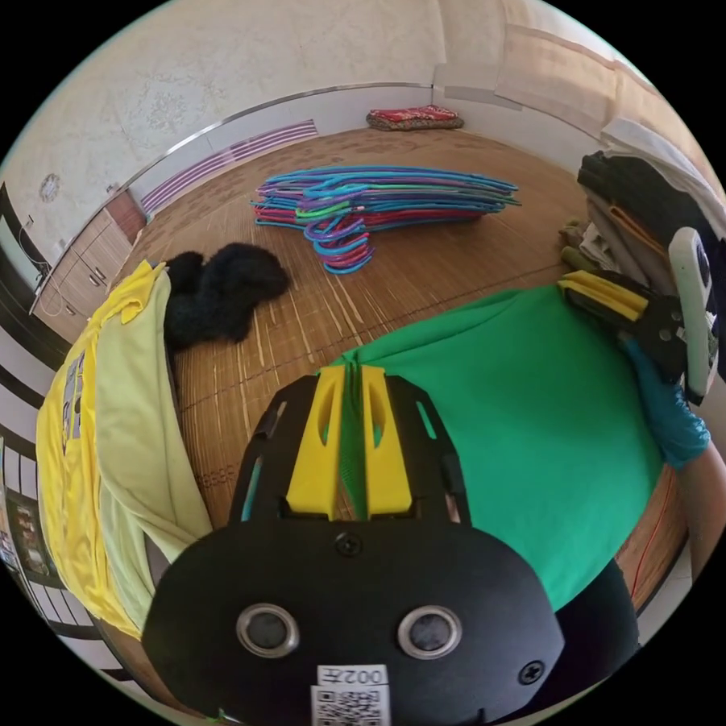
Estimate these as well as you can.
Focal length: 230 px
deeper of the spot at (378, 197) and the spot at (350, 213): The spot at (378, 197).
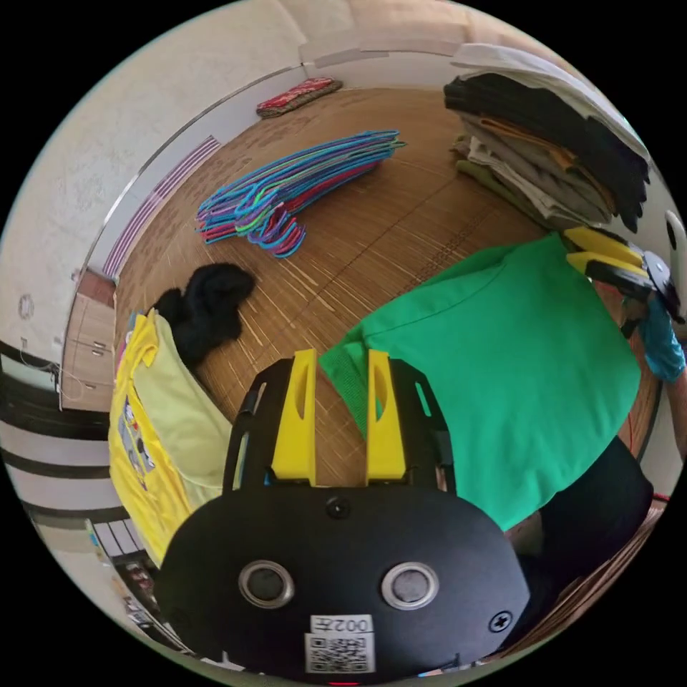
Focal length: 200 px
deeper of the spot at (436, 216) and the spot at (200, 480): The spot at (436, 216).
